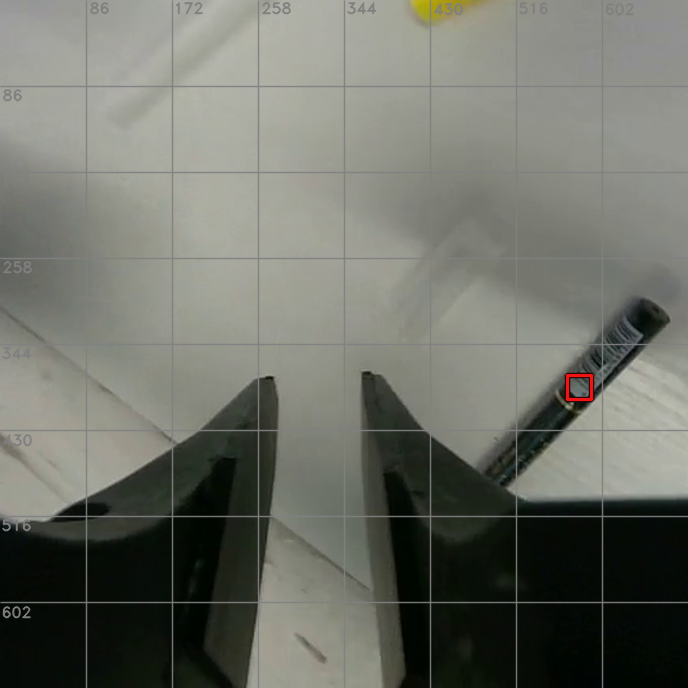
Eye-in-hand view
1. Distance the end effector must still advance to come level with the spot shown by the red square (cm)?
Projected onto the approach axis, the distance from the fingertips to the spot shown by the red square comes to 1.9 centimetres.
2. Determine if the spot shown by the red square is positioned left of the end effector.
nope
